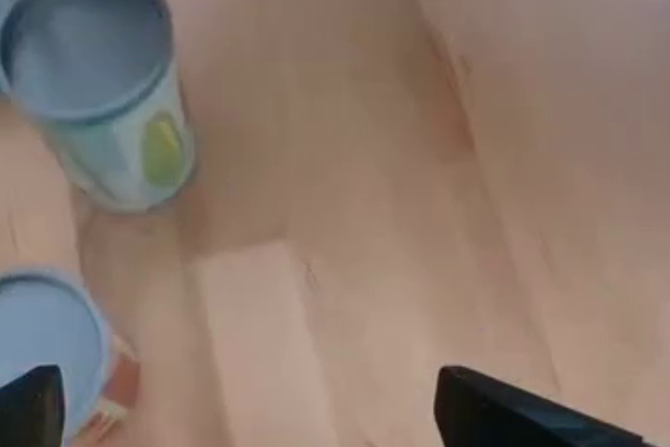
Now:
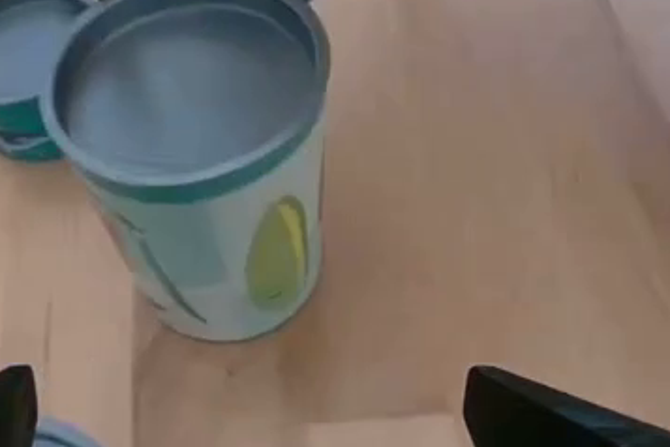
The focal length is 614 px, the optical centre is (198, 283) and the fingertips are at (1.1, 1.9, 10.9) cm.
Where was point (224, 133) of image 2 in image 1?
[113, 78]
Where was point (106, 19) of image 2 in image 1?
[25, 4]
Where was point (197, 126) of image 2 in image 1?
[96, 75]
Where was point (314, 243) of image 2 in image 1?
[186, 136]
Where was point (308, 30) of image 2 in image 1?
[156, 0]
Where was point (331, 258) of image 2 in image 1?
[202, 145]
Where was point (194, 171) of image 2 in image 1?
[99, 105]
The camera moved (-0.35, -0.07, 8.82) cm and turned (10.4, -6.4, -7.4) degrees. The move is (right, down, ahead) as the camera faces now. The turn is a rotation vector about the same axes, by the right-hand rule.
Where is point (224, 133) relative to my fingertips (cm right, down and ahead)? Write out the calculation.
Match in image 1: (113, 78)
Lens distortion: small
With the camera's turn undone = (113, 78) rotated by (-10.4, 6.4, 7.4) degrees = (203, 192)
Shift in y = 192 − 133 = 59 px
Pixels from centre = 192 − 283 = -91 px
Depth = (focal length × move down − pixels from centre × move ahead) / shift = (614 × (-0.07) − (-91) × 8.82) / 59 = (-42.98 − (-802.62)) / 59 = 759.64 / 59 = 12.9 cm
Right of the camera = (x − centre x) × depth / focal length = (224 − 198) × 12.9 / 614 = 0.5 cm
Down from the camera = (y − centre y) × depth / focal length = (133 − 283) × 12.9 / 614 = -3.2 cm
Offset = (right, down, depth) − fingertips = (0.5, -3.2, 12.9) − (1.1, 1.9, 10.9) = (-0.6, -5.1, 2.0) cm
Between the fingers? no
